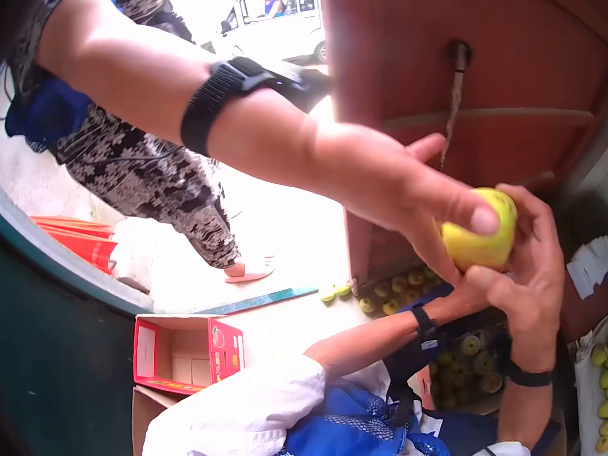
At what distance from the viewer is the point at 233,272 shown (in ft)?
3.40

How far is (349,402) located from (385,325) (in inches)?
5.66

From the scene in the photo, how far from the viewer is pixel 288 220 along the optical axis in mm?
1169

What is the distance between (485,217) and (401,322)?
1.062ft

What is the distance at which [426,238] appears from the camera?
15.8 cm

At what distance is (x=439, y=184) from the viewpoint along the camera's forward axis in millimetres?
110

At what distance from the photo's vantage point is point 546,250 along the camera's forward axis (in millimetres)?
127

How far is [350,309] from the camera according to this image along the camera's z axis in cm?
91.9

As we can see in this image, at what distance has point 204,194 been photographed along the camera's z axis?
0.54 meters

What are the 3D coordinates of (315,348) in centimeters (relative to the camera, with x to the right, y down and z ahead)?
(1.4, 19.5, 37.6)

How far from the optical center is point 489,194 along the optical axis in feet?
0.48

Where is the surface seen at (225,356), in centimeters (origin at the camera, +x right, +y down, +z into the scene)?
(-28.4, 43.5, 75.2)

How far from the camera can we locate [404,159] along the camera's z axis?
0.386 feet

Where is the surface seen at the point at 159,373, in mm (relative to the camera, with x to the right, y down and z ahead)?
(-658, 609, 814)
